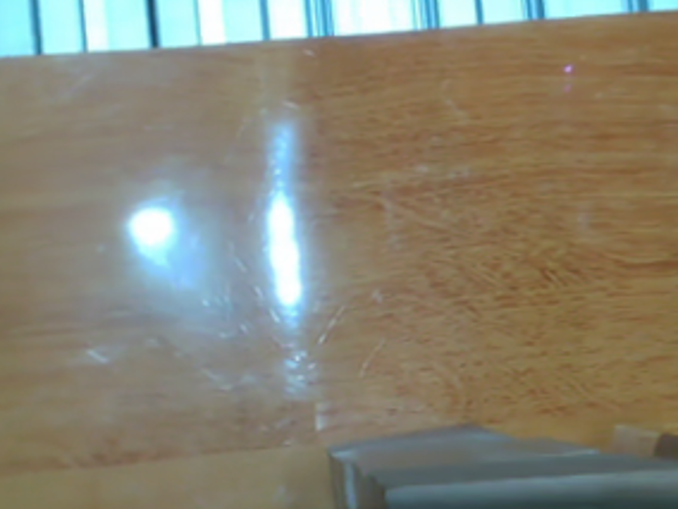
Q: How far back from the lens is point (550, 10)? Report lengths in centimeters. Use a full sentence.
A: The camera depth at point (550, 10) is 45.9 cm.
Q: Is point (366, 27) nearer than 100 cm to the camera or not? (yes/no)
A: Yes.
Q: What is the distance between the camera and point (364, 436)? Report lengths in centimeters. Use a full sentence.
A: The estimated depth of point (364, 436) from the camera is 43.1 cm.
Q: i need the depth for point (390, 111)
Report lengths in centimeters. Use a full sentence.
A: Point (390, 111) appears at a camera distance of 44.6 cm.
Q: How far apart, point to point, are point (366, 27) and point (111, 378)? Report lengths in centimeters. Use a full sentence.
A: Point (111, 378) lies at a distance from point (366, 27) of about 17.8 cm.
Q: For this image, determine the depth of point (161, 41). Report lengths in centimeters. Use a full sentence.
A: Seen from the camera, point (161, 41) lies at a depth of 44.8 cm.
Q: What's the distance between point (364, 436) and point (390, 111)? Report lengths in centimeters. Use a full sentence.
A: The distance separating point (364, 436) and point (390, 111) is roughly 13.3 cm.
